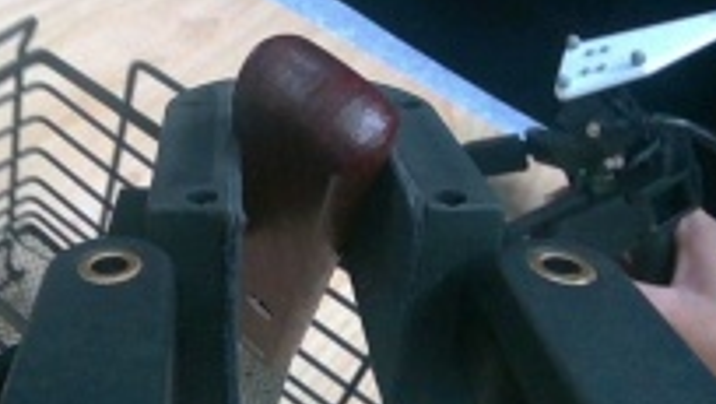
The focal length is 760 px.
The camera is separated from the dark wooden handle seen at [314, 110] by 9 centimeters.
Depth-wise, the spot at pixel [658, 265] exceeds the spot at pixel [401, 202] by 33 centimeters.
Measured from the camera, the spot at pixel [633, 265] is 41 centimeters away.
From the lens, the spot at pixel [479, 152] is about 48 centimeters away.
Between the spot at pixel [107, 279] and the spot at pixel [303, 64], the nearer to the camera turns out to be the spot at pixel [107, 279].
